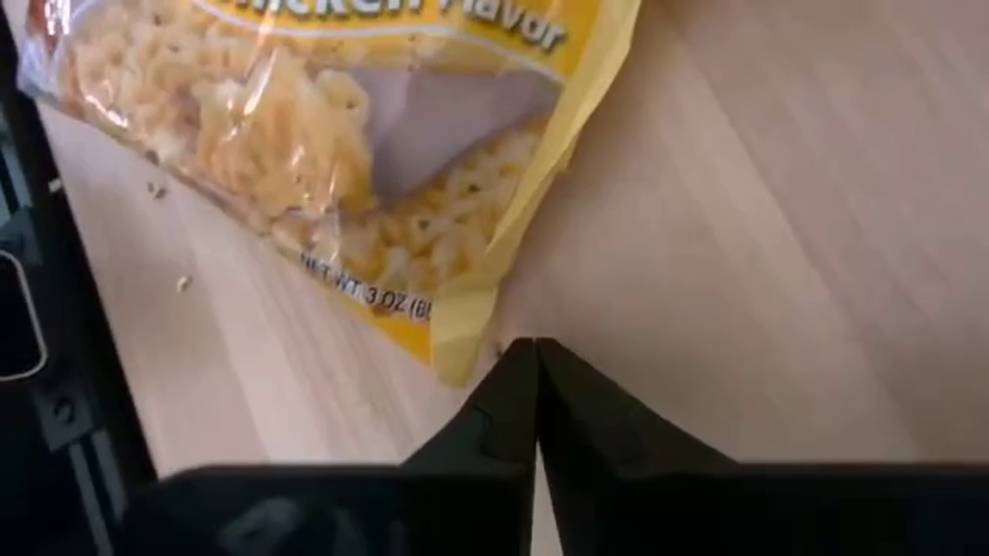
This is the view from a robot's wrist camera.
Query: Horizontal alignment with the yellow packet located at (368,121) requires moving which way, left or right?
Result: left
